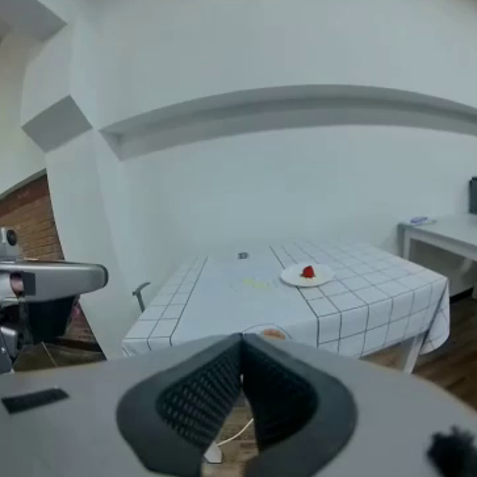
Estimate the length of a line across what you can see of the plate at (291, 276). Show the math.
Actual size ~ 15.3 cm
Edges: (280, 275), (333, 275)
Size in pixels = 333 - 280 = 53 px
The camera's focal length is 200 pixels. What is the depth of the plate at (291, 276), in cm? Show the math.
Distance = focal length * actual size / size in pixels = 200 * 15.3 / 53 = 57.7 cm
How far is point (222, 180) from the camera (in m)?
0.893
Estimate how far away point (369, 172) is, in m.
0.885
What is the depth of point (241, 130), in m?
0.839
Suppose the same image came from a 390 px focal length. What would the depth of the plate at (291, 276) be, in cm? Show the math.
Distance = focal length * actual size / size in pixels = 390 * 15.3 / 53 = 112.6 cm
